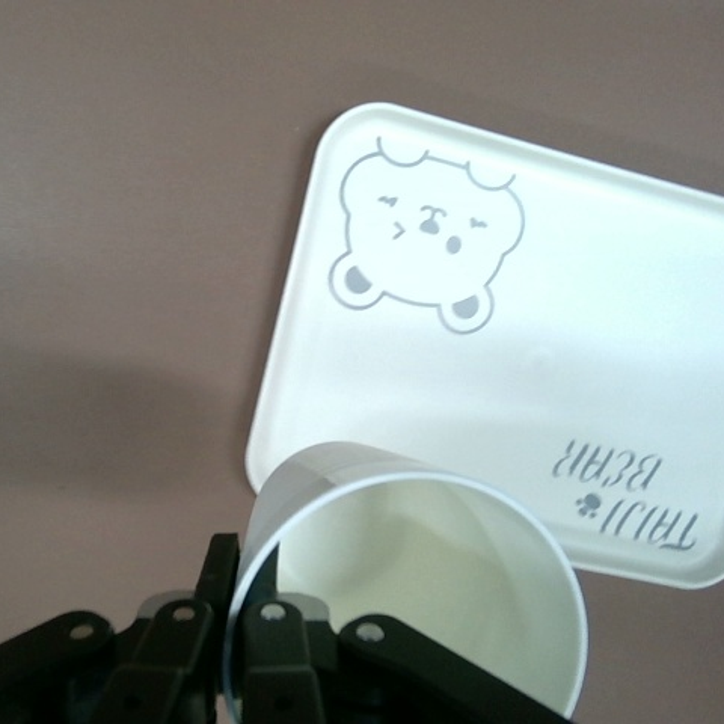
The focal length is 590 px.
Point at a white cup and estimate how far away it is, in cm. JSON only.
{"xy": [376, 531], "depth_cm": 20.2}
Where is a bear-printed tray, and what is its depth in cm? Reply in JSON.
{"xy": [518, 315], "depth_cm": 32.5}
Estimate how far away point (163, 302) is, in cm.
31.0
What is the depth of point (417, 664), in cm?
10.1
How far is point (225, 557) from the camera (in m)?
0.147
